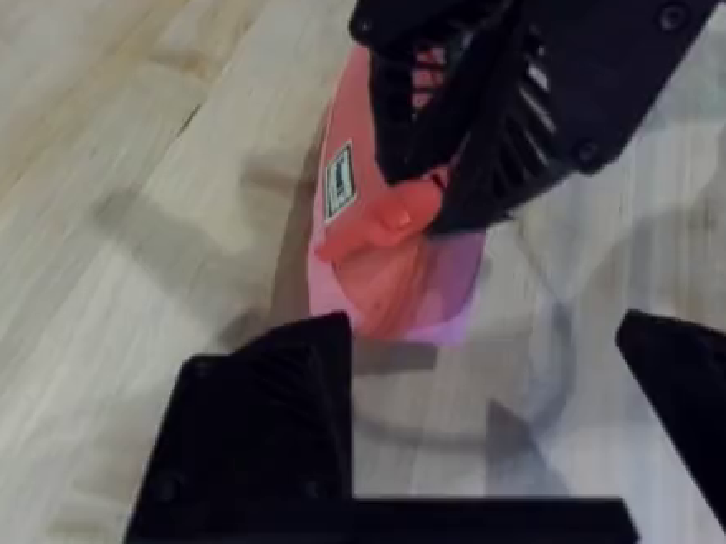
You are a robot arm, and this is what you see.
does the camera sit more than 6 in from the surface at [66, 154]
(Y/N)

Y

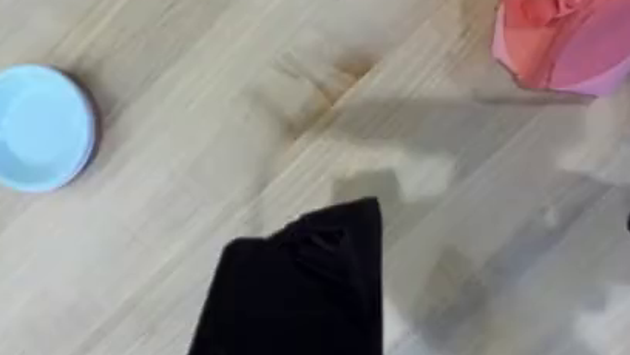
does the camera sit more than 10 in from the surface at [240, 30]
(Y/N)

Y

